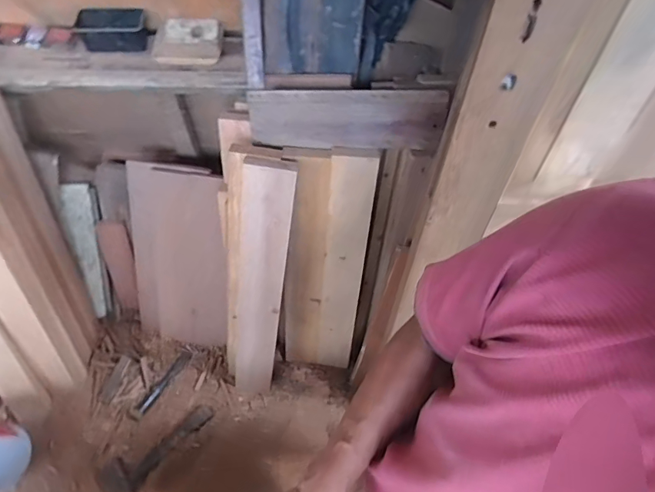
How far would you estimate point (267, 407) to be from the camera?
133.3 cm

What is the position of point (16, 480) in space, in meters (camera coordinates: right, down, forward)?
(-0.836, 0.630, 1.211)

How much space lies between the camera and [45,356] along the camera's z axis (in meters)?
1.190

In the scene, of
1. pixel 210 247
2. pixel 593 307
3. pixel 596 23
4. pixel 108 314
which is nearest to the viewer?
pixel 593 307

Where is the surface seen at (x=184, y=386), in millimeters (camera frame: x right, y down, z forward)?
(-430, 421, 1351)

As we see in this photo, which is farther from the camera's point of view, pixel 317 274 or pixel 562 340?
pixel 317 274

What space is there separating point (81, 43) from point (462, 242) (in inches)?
35.40

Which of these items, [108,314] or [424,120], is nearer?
[424,120]

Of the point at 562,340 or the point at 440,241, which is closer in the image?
the point at 562,340

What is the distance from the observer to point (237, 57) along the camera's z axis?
101.6 centimetres

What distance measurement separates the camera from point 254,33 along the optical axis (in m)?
0.844

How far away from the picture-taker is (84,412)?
1.278m

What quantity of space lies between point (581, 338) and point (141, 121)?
1203 mm

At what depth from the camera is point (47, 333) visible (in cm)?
115.4

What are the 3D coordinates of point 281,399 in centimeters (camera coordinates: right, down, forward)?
(-13.7, 45.9, 134.7)

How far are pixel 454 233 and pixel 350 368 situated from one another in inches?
32.04

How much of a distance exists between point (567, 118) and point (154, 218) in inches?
41.00

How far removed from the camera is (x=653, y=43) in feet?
1.830

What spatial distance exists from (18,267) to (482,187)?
3.338ft

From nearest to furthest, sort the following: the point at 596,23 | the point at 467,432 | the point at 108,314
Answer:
the point at 467,432
the point at 596,23
the point at 108,314

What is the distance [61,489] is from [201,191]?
2.872 ft

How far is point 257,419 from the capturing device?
1.316m

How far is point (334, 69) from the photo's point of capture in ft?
3.184
